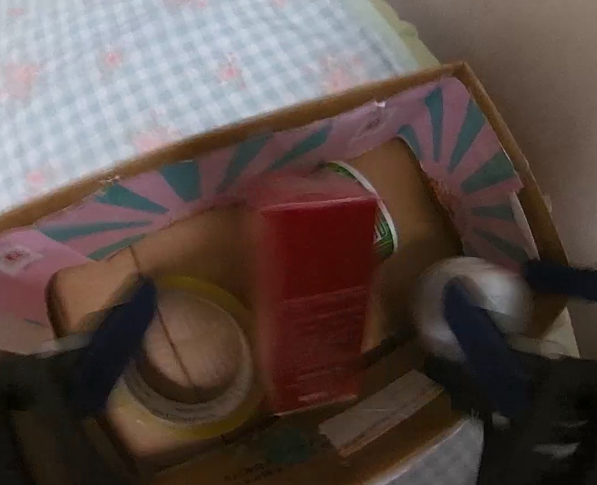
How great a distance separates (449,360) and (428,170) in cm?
15.2

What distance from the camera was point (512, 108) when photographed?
1.274 ft

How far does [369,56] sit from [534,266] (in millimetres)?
219

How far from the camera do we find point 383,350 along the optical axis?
0.230 meters

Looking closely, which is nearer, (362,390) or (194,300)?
(362,390)

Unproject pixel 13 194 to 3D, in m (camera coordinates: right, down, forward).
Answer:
(-0.216, -0.024, 0.191)

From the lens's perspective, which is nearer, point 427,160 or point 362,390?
point 362,390

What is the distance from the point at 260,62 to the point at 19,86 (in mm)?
215

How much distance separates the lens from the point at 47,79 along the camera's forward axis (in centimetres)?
20.2

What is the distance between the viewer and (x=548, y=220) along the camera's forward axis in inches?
6.44

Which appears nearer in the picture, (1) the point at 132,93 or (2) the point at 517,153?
(2) the point at 517,153

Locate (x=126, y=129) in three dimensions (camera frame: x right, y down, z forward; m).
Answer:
(-0.127, -0.078, 0.217)

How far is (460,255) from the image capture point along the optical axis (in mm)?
249

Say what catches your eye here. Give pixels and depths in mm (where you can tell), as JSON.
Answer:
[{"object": "red carton", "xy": [312, 285]}, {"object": "tape roll", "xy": [189, 358], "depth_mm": 206}]

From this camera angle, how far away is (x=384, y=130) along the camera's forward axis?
0.714ft

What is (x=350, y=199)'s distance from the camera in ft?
0.339

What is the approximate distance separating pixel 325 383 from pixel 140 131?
204 millimetres

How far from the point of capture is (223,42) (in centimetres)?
23.9
